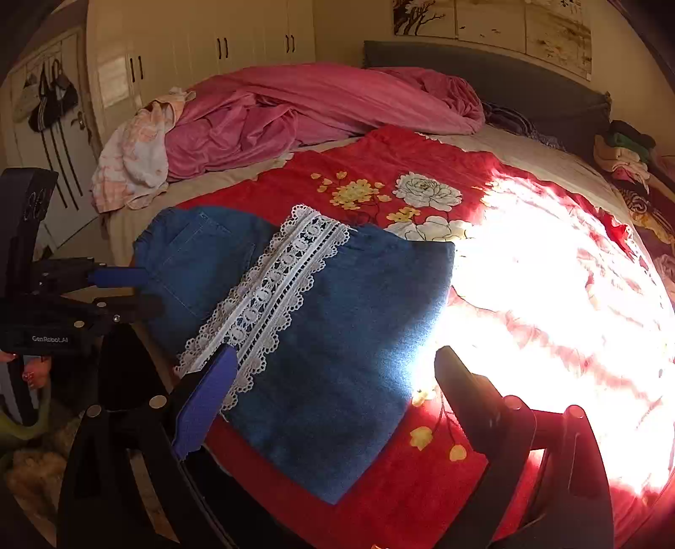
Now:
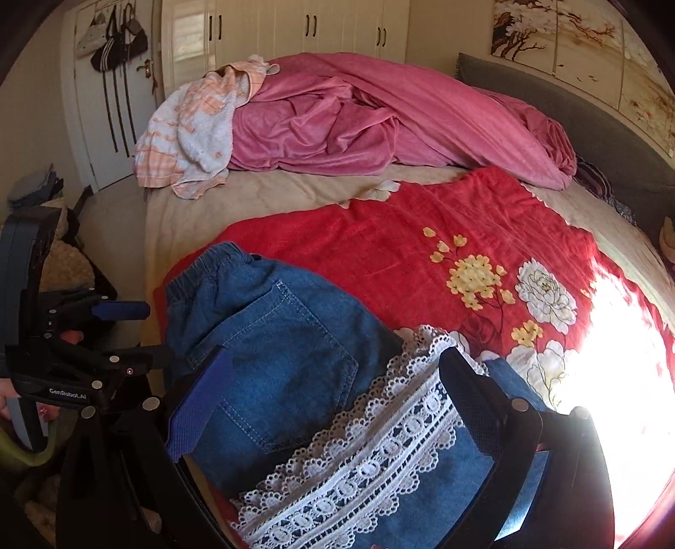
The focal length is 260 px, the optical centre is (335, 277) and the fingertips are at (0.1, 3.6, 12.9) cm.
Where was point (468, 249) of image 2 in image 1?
[349, 178]
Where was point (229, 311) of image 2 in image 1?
[173, 237]
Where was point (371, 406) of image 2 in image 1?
[261, 259]
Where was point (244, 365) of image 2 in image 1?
[184, 266]
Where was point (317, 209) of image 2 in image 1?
[234, 185]
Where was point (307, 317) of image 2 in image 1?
[223, 231]
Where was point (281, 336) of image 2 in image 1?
[207, 245]
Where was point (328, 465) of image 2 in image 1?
[236, 300]
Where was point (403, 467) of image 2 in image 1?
[288, 290]
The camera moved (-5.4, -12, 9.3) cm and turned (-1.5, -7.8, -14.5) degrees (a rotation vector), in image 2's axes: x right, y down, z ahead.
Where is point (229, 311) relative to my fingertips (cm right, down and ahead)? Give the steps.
In image 1: (173, 237)
Lens distortion: too large to triangulate
Depth by eye ≈ 18.9 cm
Right of the camera ≈ -8.2 cm
Down from the camera ≈ 2.7 cm
Offset = (right, down, depth) − fingertips = (-8.2, 2.7, 18.9) − (0.1, 3.6, 12.9) = (-8.3, -0.9, 6.0) cm
Would closing now pinch that exact spot? no
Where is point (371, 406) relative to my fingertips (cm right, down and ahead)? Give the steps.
In image 1: (261, 259)
Lens distortion: too large to triangulate
Depth by eye ≈ 15.3 cm
Right of the camera ≈ 2.4 cm
Down from the camera ≈ 8.4 cm
Offset = (right, down, depth) − fingertips = (2.4, 8.4, 15.3) − (0.1, 3.6, 12.9) = (2.3, 4.8, 2.4) cm
Would closing now pinch that exact spot? no
